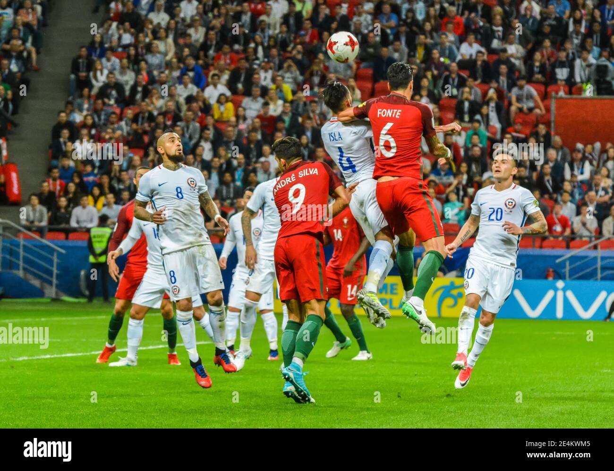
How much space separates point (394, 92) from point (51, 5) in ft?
81.2

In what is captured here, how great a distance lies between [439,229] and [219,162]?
606 inches

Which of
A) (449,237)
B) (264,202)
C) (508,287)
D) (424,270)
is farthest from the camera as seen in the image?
(449,237)

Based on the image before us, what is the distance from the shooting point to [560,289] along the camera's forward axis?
20.4 metres

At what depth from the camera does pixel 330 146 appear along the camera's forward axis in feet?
33.3

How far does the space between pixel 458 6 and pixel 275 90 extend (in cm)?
630

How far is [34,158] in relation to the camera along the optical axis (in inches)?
1077

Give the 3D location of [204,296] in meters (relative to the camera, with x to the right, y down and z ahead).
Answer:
(-2.55, 1.51, 23.41)

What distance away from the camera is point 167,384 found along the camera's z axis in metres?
11.0

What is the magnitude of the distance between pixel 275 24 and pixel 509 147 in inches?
357

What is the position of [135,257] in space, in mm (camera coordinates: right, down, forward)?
(-2424, 310, 13312)

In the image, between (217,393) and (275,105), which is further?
(275,105)

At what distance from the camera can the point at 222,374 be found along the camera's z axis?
11.9 meters

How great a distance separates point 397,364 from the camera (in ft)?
43.5

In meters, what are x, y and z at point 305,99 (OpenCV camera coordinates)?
(-0.04, -3.66, 25.38)

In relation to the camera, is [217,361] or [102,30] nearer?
[217,361]

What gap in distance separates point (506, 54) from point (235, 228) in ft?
44.4

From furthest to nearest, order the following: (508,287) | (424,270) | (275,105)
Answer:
(275,105) > (508,287) > (424,270)

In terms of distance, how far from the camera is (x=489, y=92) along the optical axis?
25031mm

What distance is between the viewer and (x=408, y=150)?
9.30m

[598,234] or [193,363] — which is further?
[598,234]

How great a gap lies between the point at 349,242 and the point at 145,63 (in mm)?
15645
